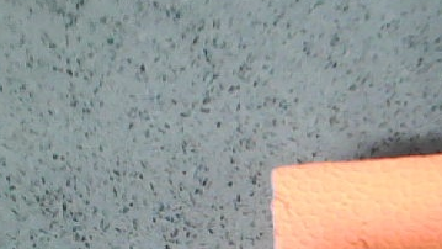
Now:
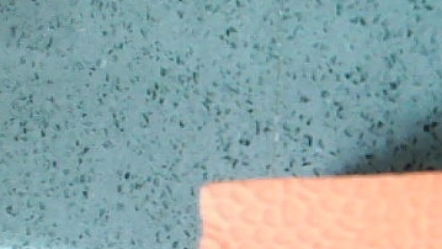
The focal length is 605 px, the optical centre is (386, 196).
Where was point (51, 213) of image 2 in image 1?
out of view
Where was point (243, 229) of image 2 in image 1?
moved
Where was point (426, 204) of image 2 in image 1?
moved
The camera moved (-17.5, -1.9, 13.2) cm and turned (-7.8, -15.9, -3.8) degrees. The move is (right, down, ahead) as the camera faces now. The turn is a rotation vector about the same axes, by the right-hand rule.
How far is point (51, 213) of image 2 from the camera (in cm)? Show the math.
In image 1: out of view, so can't triangulate
Depth ≈ 21.7 cm
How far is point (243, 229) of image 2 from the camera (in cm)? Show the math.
In image 1: it moved, so can't triangulate
Depth ≈ 10.0 cm
